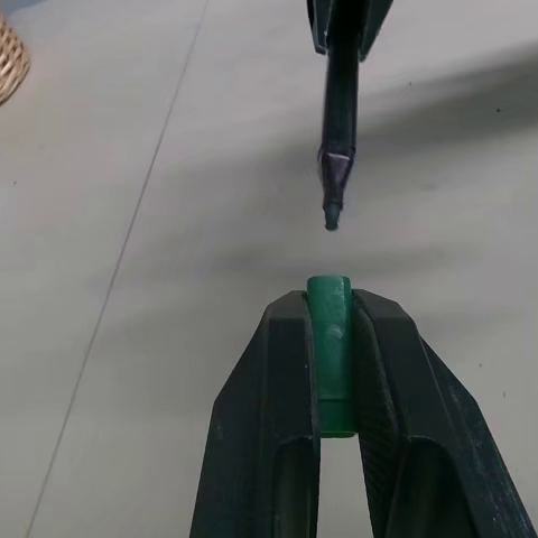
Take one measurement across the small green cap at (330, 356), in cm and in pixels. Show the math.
Actual size ≈ 3.2 cm
Endpoints: (328, 275), (332, 437)
Size in the image = √((332 − 328)² + (437 − 275)²) = 162 px
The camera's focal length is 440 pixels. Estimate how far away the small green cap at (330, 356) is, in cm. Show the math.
Depth = focal length × actual size ÷ size in the image = 440 × 3.2 ÷ 162 = 8.7 cm
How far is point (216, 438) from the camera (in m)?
0.062
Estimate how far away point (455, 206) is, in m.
0.219
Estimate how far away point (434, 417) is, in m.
0.062
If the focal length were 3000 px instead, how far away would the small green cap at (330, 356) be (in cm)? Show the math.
Depth = focal length × actual size ÷ size in the image = 3000 × 3.2 ÷ 162 = 59.3 cm
